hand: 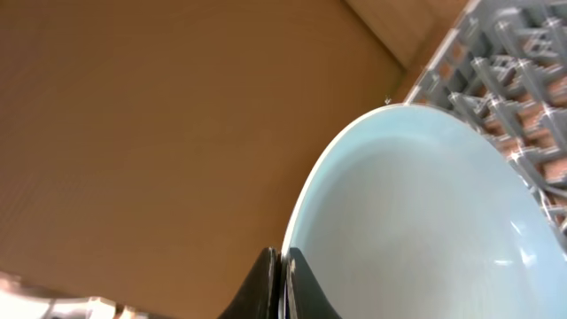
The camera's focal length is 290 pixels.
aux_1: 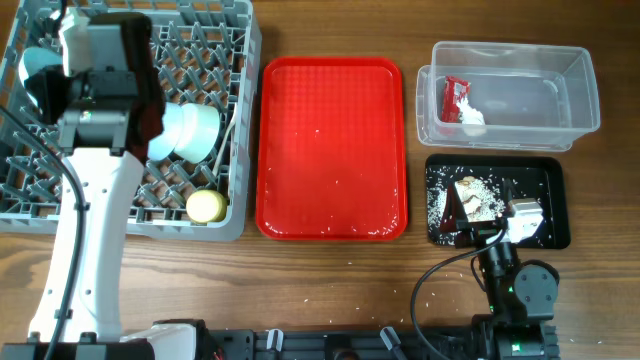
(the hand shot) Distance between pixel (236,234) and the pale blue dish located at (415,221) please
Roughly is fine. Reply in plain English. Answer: The direct distance between pixel (236,234) and the pale blue dish located at (415,221) works out to 47 centimeters.
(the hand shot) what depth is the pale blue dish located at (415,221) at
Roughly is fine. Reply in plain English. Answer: The distance between the lens and the pale blue dish located at (415,221) is 14 centimeters.
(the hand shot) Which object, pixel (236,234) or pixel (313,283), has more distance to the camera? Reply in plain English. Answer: In terms of distance to the camera, between pixel (236,234) and pixel (313,283) the larger belongs to pixel (236,234).
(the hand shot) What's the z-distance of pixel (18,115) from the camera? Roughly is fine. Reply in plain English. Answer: Along the camera's viewing axis, pixel (18,115) is 39 centimeters out.
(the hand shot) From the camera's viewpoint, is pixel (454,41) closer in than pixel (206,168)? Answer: yep
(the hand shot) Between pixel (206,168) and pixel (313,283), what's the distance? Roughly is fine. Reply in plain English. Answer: The 3D distance between pixel (206,168) and pixel (313,283) comes to 46 centimeters.
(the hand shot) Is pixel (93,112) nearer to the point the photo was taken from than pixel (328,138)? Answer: yep
